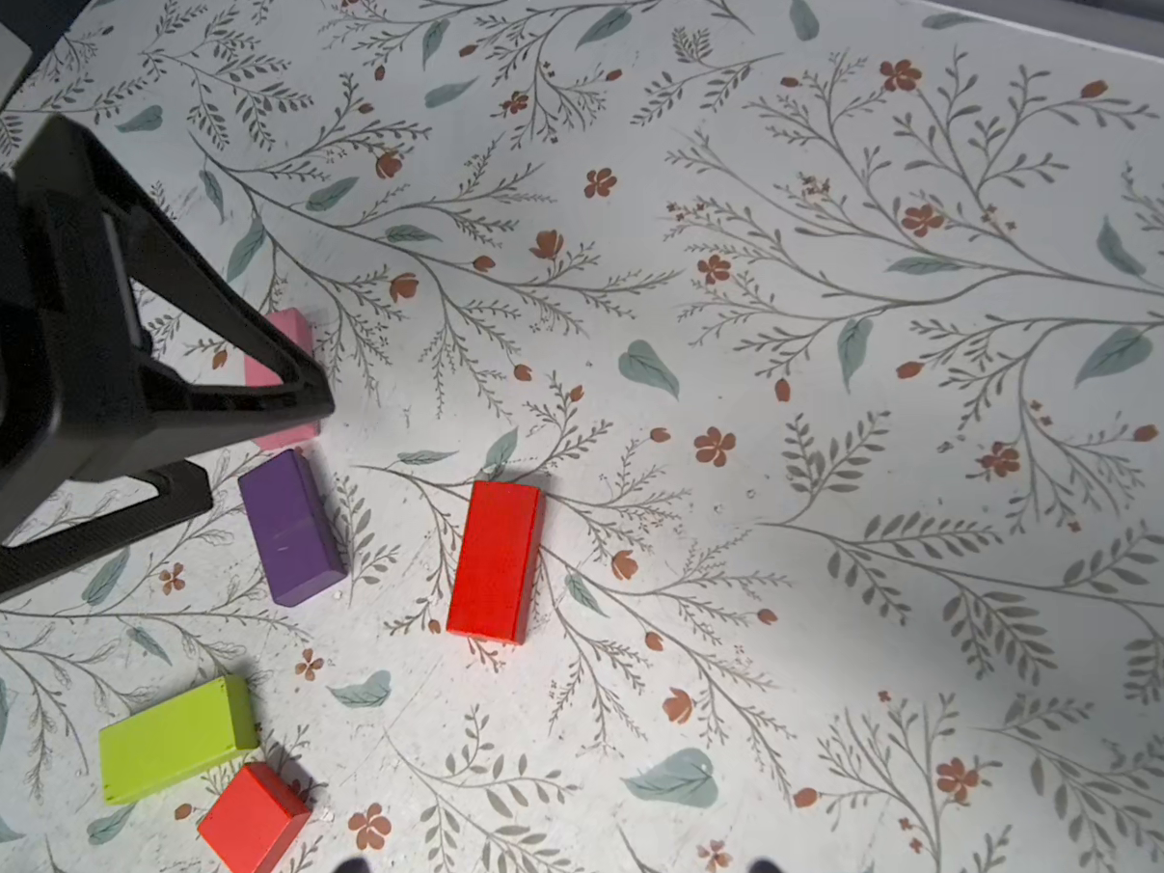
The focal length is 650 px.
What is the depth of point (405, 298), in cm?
32.6
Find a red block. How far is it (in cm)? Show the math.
Position in the image: (497, 559)
Edges: (483, 638), (511, 483)
Size in pixels = sqrt((511 - 483)^2 + (638 - 483)^2) = 158 px
True size ≈ 6.0 cm
Depth = focal length * true size / size in pixels = 650 * 6.0 / 158 = 24.7 cm
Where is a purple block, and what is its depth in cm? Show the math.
Position in the image: (284, 511)
Edges: (268, 461), (312, 595)
Size in pixels = sqrt((312 - 268)^2 + (595 - 461)^2) = 141 px
True size ≈ 6.2 cm
Depth = focal length * true size / size in pixels = 650 * 6.2 / 141 = 28.6 cm
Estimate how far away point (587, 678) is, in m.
0.26
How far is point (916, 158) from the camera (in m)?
0.30
